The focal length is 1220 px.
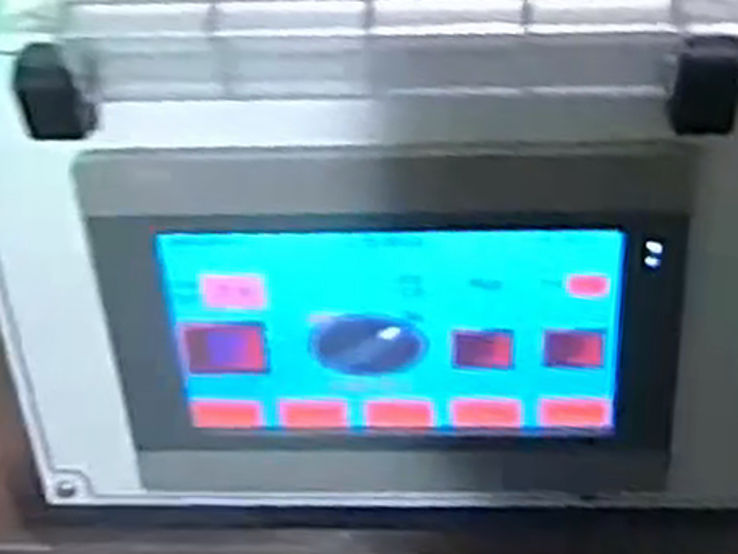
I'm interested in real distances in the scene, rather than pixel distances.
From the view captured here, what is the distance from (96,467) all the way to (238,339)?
8.8 centimetres

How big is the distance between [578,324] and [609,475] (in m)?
0.076

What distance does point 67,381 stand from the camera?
45.5cm

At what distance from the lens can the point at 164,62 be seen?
1.184 ft

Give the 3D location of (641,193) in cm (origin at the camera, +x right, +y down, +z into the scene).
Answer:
(8.8, -2.7, 38.7)

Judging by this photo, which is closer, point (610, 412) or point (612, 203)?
point (612, 203)

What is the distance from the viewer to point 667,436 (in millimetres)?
443

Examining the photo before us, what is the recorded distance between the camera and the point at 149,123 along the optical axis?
393mm

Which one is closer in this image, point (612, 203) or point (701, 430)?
point (612, 203)

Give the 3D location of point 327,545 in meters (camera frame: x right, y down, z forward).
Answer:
(-0.019, 0.126, 0.588)

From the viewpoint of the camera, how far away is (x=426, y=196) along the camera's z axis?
398 millimetres

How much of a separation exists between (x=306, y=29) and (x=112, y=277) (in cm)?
12.4

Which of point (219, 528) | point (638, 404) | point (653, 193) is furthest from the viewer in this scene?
point (219, 528)

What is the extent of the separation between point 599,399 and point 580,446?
0.094ft

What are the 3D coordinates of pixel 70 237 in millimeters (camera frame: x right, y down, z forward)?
(-99, -14, 415)

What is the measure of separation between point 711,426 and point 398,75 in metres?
0.179

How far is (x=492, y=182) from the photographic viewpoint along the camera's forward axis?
1.292ft

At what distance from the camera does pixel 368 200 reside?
1.313 ft

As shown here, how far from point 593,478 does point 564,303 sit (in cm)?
8.6

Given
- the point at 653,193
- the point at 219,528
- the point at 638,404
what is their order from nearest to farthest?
the point at 653,193 → the point at 638,404 → the point at 219,528

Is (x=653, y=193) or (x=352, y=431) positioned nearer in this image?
(x=653, y=193)

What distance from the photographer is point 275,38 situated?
0.348 metres

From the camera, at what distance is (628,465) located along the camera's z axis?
45.7 centimetres
